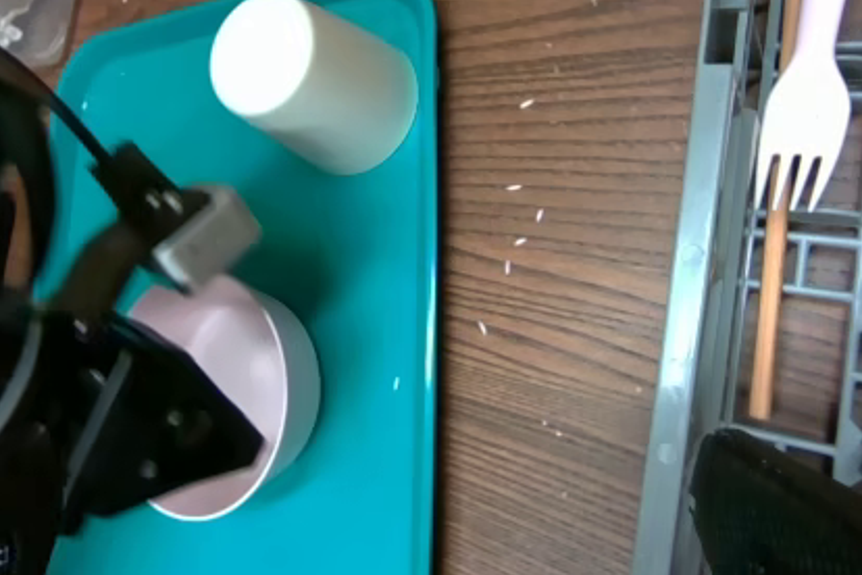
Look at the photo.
1. which one's farther from the fingertips, the thin wooden stick at pixel column 779, row 217 or the small pale pink bowl at pixel column 227, row 323?
The small pale pink bowl.
2. which is farther from the gripper fingertips, the teal tray at pixel column 330, row 532 or the cream fork at pixel column 806, row 113?
The teal tray.
